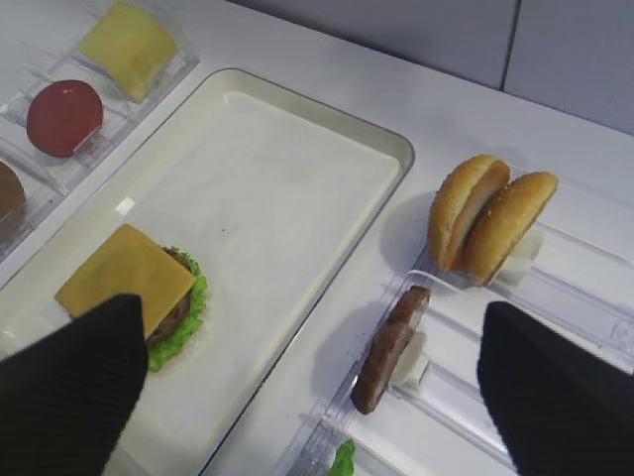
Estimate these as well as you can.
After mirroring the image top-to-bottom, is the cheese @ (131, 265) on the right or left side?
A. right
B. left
B.
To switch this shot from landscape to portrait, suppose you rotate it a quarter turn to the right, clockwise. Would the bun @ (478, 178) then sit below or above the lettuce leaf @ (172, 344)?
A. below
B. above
A.
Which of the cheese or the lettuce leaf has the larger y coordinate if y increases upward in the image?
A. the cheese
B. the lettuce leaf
A.
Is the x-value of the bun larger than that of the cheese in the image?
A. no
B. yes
B.
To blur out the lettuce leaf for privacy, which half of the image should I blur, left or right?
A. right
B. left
B.
